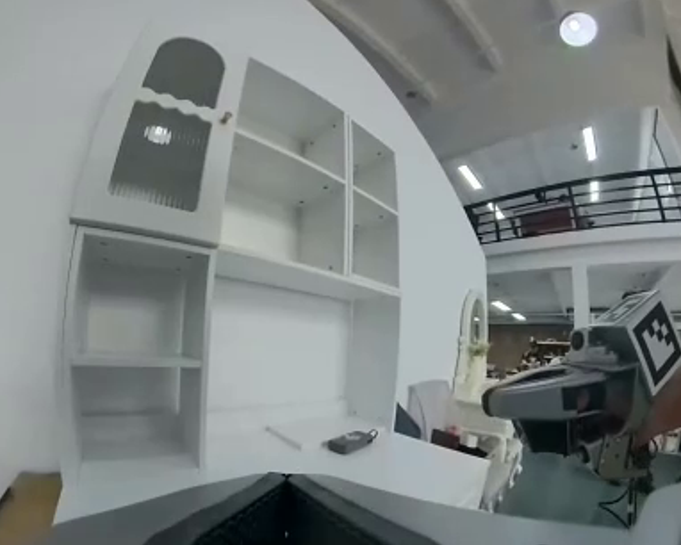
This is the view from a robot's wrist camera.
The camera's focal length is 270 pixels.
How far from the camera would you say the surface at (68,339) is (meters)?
roughly 0.31 meters
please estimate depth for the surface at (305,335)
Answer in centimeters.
roughly 99 centimeters
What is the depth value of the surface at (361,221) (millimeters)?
roughly 1162 millimeters
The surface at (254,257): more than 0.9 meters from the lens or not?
no
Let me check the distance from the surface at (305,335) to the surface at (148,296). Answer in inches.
roughly 22 inches
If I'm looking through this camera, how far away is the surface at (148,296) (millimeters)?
roughly 632 millimeters
